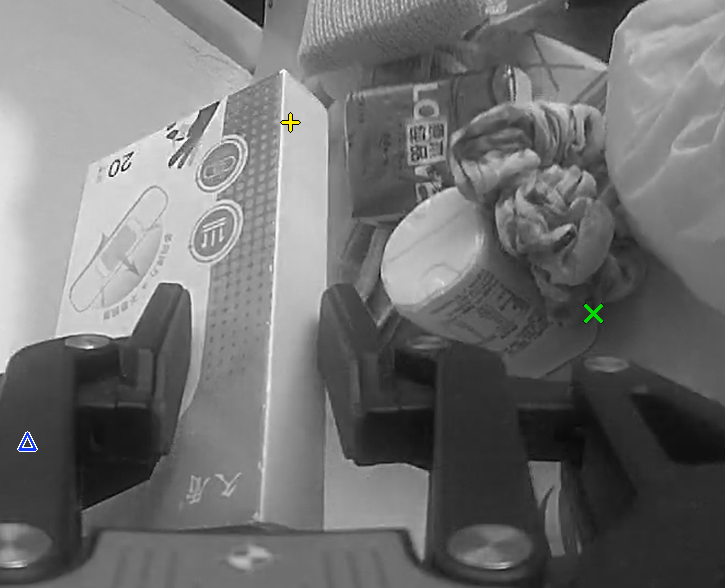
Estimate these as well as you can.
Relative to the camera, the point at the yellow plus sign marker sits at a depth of 15.3 centimetres.
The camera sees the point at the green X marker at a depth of 29.6 centimetres.
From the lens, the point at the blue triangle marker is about 7.4 centimetres away.
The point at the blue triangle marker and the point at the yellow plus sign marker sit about 9.4 centimetres from each other.
